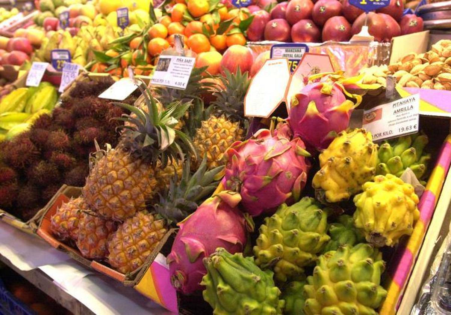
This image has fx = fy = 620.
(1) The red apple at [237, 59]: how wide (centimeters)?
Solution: Best guess: 7.1 cm.
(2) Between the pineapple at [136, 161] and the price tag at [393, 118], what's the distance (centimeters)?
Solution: approx 39.0 cm
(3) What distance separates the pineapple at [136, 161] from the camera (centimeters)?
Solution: 96.7 cm from the camera.
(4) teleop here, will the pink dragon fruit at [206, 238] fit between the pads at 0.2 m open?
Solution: Yes
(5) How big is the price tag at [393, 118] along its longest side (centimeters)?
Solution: Roughly 8.1 cm.
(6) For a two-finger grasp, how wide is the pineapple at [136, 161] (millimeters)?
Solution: About 86 mm, judging by the image.
